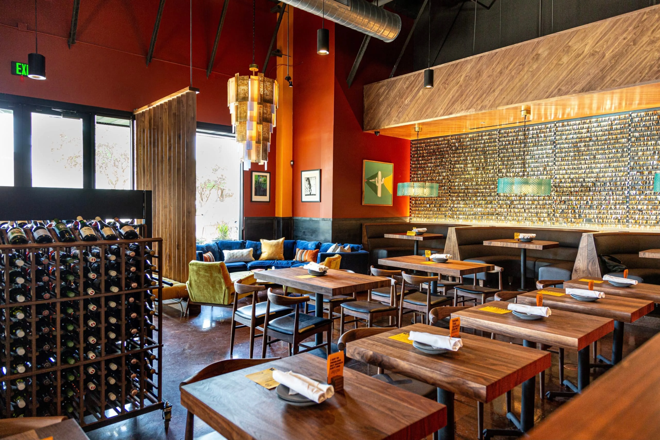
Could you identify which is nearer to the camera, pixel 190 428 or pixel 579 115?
pixel 190 428

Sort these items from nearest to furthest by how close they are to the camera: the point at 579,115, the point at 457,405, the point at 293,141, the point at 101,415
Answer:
1. the point at 101,415
2. the point at 457,405
3. the point at 579,115
4. the point at 293,141

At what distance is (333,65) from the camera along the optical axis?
845cm

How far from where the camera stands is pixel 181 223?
5801mm

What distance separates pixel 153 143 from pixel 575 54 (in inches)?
248

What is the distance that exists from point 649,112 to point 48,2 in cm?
960

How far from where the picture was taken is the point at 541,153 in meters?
8.02

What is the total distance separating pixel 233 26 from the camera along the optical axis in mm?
8516

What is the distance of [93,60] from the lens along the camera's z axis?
6812 mm

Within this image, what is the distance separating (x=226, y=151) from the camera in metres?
8.85

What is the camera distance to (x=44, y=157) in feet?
21.2

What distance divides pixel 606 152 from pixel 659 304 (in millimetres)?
3389

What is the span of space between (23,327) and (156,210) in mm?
4150

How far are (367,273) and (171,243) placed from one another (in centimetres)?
375

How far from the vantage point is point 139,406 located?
8.95 ft

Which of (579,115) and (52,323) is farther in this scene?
(579,115)

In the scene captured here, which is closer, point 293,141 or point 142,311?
point 142,311

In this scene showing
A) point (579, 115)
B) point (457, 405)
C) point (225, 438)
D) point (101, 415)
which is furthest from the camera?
point (579, 115)

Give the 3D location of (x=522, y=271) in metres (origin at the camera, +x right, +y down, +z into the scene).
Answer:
(2.91, 0.78, 6.28)

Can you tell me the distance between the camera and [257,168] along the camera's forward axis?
9.12 metres

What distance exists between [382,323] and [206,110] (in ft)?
18.1

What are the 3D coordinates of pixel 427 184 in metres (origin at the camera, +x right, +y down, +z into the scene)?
(1.92, -0.71, 8.21)

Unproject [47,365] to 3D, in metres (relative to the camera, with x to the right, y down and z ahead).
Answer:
(-1.61, 0.83, 2.36)
